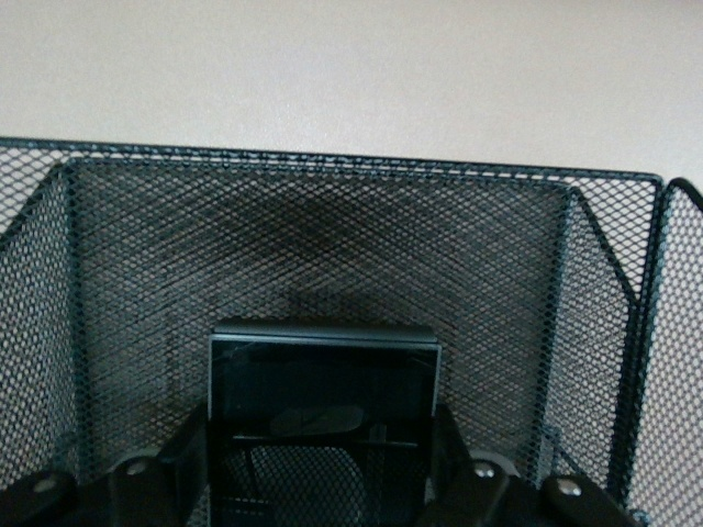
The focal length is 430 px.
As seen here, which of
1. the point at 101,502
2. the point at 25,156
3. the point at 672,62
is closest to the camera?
the point at 101,502

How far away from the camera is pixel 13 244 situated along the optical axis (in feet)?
0.565

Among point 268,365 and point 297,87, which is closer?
point 268,365

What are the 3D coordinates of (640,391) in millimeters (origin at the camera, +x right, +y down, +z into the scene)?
(115, 51, 169)

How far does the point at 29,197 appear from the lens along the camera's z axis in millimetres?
183

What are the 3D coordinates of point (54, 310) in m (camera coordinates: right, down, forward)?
(-0.139, 0.021, 0.195)

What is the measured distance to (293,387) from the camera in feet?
0.450

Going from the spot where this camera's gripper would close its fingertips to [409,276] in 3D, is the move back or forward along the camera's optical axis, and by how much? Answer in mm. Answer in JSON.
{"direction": "forward", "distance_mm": 56}

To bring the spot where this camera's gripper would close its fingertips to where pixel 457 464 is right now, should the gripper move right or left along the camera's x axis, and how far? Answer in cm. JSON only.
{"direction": "right", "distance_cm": 3.9}

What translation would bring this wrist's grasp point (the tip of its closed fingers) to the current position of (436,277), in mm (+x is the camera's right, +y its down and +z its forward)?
(54, -53, 58)

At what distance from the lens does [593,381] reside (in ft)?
0.663

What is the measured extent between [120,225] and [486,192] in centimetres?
18.1

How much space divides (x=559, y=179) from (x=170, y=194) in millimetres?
194

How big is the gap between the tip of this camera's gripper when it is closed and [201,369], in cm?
8.5

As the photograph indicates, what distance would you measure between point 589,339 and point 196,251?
198 mm

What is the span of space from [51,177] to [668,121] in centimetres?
30.8

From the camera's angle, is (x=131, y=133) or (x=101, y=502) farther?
(x=131, y=133)

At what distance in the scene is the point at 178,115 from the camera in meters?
0.197

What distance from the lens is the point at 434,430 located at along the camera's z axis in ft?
0.458

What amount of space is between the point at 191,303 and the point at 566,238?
0.196m

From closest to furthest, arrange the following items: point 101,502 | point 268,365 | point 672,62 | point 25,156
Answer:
point 101,502
point 268,365
point 25,156
point 672,62

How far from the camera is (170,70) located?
19.4cm

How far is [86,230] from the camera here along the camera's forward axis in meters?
0.199

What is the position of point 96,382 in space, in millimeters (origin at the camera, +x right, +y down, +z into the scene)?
(-128, 58, 210)

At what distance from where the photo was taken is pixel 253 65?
0.198 metres

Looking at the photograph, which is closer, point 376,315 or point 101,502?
point 101,502

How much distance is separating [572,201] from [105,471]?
27.9 cm
